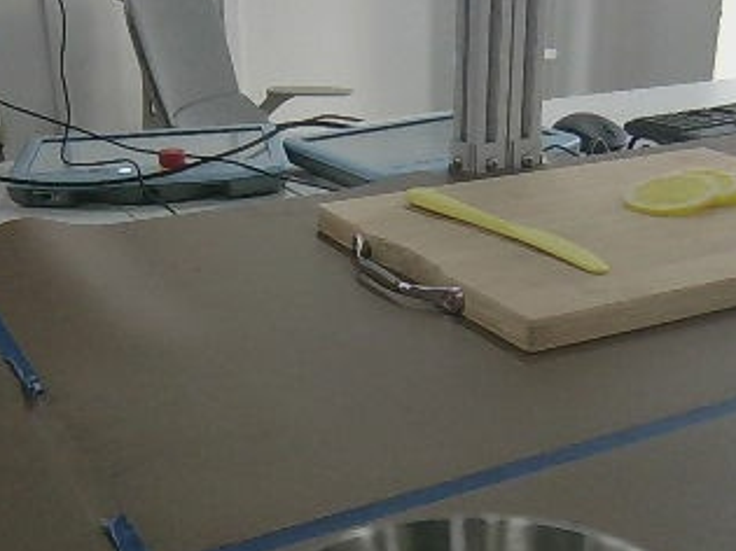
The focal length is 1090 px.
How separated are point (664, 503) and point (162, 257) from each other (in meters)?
0.367

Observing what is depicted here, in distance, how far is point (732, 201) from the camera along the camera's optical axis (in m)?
0.681

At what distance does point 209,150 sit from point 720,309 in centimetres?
80.5

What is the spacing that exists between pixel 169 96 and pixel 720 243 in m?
1.730

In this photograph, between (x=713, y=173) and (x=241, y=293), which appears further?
(x=713, y=173)

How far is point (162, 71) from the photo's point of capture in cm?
219.0

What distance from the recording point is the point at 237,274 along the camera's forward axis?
0.625 meters

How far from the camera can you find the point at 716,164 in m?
0.787

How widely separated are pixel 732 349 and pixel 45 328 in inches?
13.29

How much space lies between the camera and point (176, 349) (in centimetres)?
52.2

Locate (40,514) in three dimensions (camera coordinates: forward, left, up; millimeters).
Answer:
(380, 116, -85)

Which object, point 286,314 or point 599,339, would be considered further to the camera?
point 286,314

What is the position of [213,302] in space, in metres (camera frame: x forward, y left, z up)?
(0.584, 0.082, -0.015)

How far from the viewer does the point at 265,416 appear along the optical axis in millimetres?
453

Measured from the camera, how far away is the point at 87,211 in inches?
44.86

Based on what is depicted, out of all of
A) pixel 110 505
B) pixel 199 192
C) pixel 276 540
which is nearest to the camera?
pixel 276 540

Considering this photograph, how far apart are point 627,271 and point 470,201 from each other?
0.508 ft

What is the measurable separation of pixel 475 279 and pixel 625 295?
7.6cm

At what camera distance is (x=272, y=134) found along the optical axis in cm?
130.2

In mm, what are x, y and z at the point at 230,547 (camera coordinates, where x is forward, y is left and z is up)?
(359, 46, -91)

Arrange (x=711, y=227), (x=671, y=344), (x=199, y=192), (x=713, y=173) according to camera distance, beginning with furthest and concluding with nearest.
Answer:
1. (x=199, y=192)
2. (x=713, y=173)
3. (x=711, y=227)
4. (x=671, y=344)

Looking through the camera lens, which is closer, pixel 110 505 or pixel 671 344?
pixel 110 505

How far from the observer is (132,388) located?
18.88 inches
